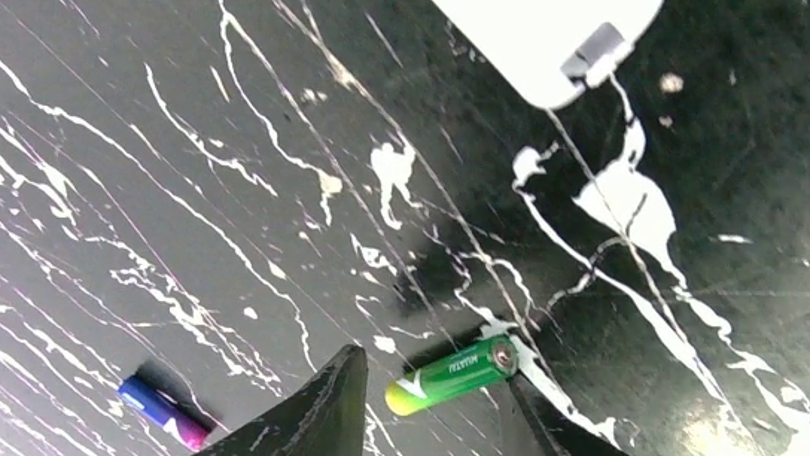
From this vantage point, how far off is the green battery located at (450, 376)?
Around 15.0 cm.

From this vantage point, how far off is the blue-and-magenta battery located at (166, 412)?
Around 25.2 cm.

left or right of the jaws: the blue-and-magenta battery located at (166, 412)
Left.

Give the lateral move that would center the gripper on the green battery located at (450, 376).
Right 0.5 cm.

